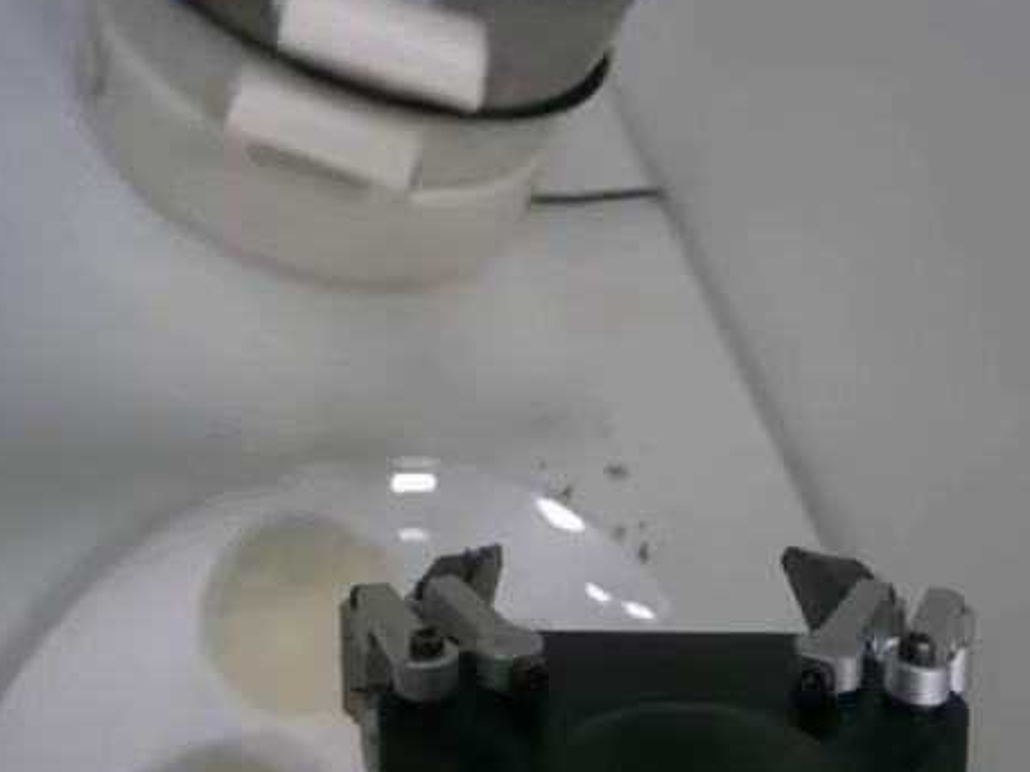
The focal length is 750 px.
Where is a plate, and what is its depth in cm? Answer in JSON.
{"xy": [132, 626], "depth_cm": 29.0}
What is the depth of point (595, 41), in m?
0.37
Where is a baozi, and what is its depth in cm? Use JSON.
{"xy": [290, 610], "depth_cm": 32.7}
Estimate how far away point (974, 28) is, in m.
0.46
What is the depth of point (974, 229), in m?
0.45
